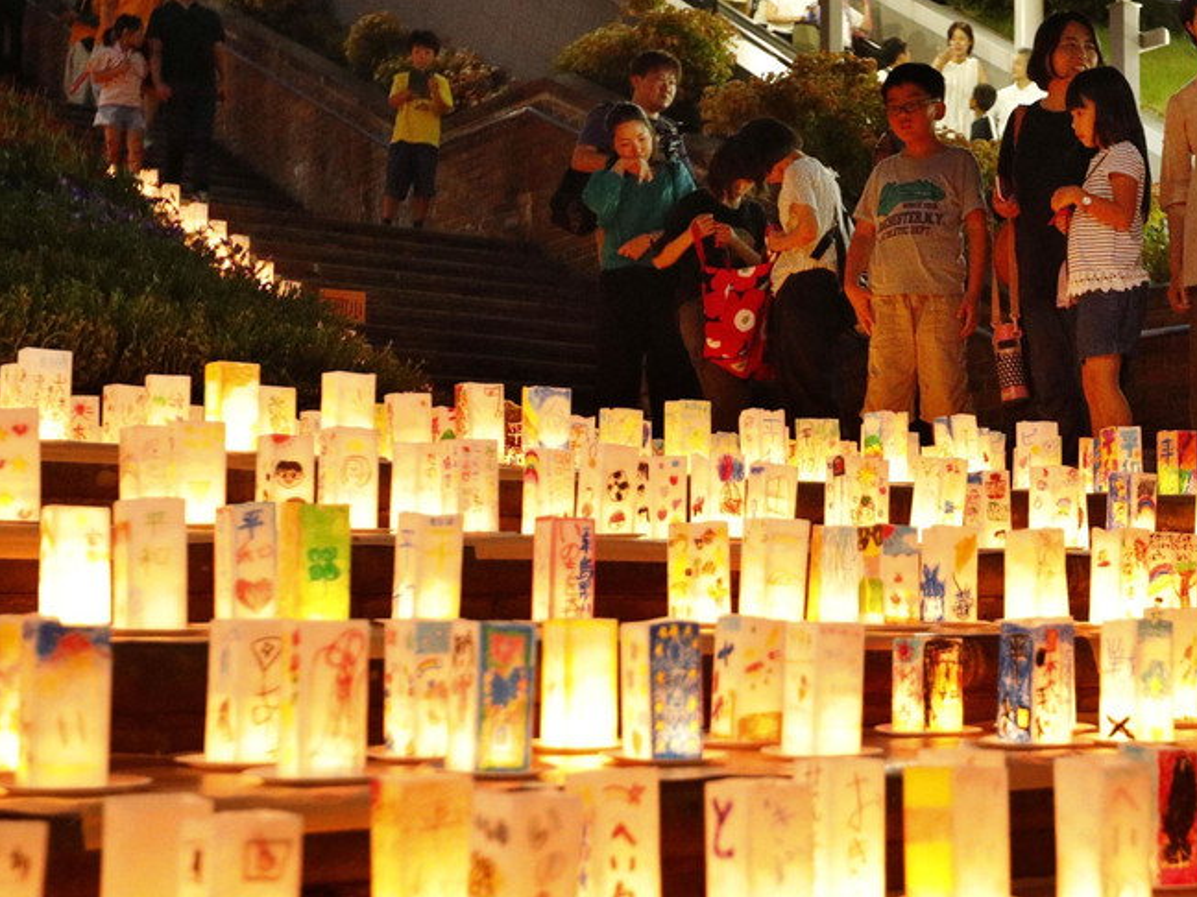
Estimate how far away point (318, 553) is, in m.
2.803
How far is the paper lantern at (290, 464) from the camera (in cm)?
346.7
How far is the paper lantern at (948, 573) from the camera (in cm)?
366.4
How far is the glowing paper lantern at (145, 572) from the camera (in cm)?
278.9
